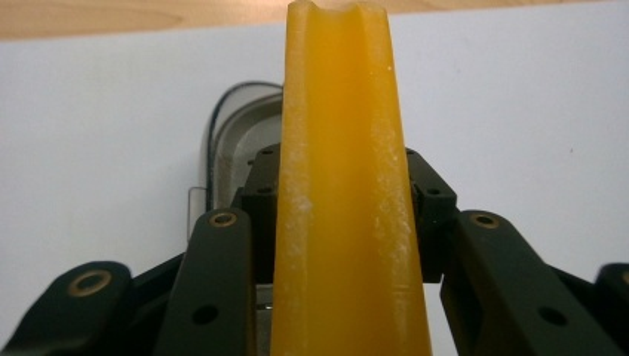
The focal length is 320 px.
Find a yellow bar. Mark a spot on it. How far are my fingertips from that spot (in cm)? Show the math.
Where the fingertips would meet: at (328, 164), depth ~ 10.8 cm
Yellow bar: at (347, 301), depth ~ 6.7 cm
Forward = object depth - fingertip depth = 6.7 - 10.8 = -4.1 cm
Right of the fingertips ~ 0.2 cm
Down from the fingertips ~ 3.0 cm
Straight-line distance = sqrt(forward**2 + right**2 + down**2) = sqrt((-4.1)**2 + 0.2**2 + 3.0**2) = 5.1 cm
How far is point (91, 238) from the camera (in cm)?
15.4
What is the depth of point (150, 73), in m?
0.183
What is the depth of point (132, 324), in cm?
6.0
